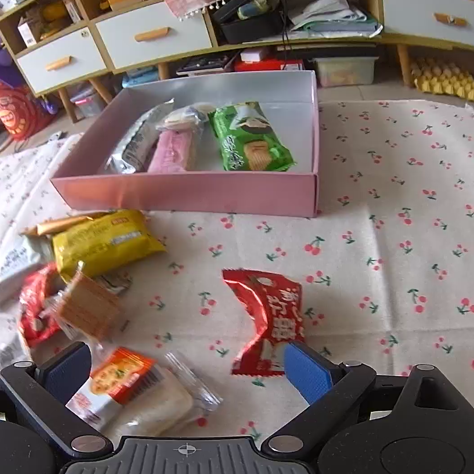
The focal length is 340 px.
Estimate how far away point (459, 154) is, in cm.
24.2
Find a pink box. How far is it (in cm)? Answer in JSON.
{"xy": [187, 188], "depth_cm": 27.1}
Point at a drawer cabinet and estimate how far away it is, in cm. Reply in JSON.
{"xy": [151, 39], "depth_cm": 91.7}
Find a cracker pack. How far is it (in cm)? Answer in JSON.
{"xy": [90, 310], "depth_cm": 22.6}
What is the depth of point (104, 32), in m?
0.909
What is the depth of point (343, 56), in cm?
81.9
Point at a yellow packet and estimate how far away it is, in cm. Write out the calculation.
Position in the image: (104, 242)
Edge pixels: (55, 261), (146, 226)
Size in pixels = √((146 - 55)² + (261 - 226)²) = 97 px
Real size ≈ 7.9 cm
Depth = focal length × real size / size in pixels = 340 × 7.9 / 97 = 27.7 cm
